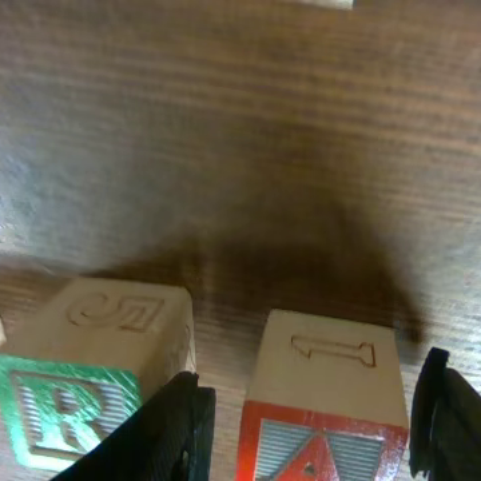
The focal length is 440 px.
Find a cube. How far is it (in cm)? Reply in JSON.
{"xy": [324, 429], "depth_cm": 7.7}
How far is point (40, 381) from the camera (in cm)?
8.2
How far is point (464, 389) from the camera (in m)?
0.079
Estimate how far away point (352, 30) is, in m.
0.080
